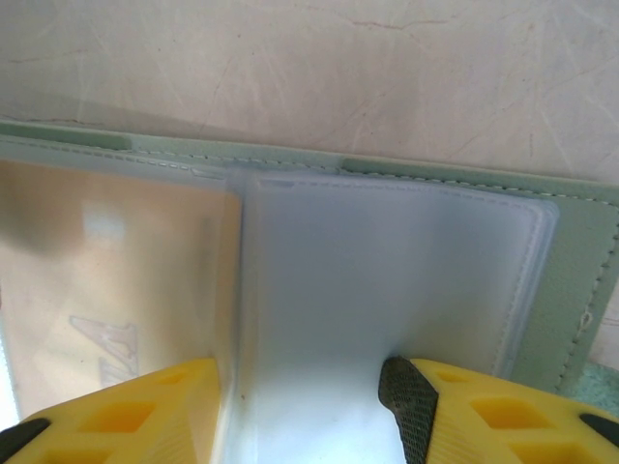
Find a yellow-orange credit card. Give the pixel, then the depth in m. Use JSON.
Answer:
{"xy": [106, 280], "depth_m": 0.088}

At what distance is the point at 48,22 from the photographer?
7.5cm

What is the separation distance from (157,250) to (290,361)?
0.04 m

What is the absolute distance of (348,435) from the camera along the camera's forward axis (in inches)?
3.75

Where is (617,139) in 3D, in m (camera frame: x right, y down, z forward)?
(0.061, -0.018, 0.073)

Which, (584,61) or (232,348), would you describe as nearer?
(584,61)

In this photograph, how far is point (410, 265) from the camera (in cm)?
8.0

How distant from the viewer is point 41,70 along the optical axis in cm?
7.8

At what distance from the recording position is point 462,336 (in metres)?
0.09

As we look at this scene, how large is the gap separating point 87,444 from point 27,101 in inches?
2.73

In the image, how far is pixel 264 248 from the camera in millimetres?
79

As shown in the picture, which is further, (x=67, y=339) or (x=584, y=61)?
(x=67, y=339)

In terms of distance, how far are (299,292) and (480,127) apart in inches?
1.96

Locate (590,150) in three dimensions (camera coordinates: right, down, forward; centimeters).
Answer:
(5.6, -1.6, 7.4)

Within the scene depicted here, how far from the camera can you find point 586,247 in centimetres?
7.9

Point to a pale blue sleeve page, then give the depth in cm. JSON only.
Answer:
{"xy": [387, 271], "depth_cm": 8.0}

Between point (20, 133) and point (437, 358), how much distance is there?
0.11m

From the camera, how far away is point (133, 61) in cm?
7.6
